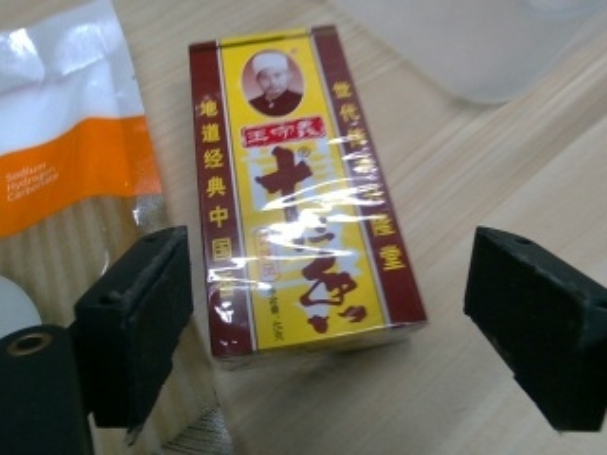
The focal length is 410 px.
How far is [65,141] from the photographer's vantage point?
0.154 m

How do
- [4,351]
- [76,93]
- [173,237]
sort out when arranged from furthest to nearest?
[76,93]
[173,237]
[4,351]

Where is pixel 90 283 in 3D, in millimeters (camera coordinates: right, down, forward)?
(-66, 17, 126)

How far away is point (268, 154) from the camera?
0.442 ft

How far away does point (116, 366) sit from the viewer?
0.217 ft

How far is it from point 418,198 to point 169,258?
0.103 metres

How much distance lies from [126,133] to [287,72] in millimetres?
66

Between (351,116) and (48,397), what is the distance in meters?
0.119

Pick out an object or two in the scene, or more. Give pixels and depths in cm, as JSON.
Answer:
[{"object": "yellow spice box", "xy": [302, 188], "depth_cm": 12.9}]

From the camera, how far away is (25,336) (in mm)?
64

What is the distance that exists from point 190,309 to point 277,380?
0.037m

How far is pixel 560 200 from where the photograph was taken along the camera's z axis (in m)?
0.156

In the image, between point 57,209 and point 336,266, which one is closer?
point 336,266

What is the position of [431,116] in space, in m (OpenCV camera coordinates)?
(0.054, -0.047, 0.174)

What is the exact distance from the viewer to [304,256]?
0.119 meters

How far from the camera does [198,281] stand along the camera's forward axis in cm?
13.5

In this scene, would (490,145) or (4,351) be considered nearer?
(4,351)

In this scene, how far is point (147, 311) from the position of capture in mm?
71
